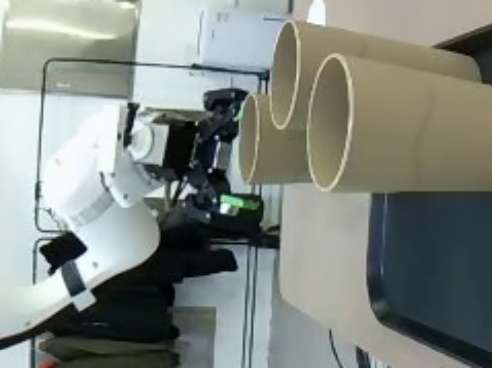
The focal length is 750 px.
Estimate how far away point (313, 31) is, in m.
0.536
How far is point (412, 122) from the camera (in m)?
0.423
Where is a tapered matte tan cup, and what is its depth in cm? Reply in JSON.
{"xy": [392, 128], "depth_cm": 42.0}
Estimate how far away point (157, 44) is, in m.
4.117
